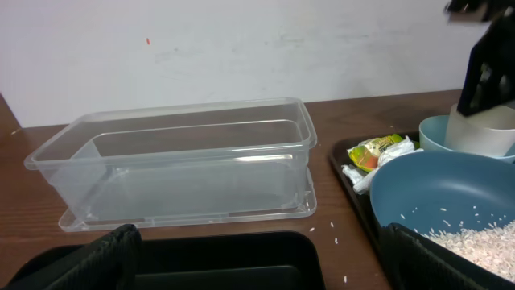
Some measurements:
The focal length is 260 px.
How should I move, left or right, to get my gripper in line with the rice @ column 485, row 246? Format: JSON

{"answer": "right"}

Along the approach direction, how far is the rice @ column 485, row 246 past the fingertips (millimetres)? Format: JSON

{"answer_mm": 115}

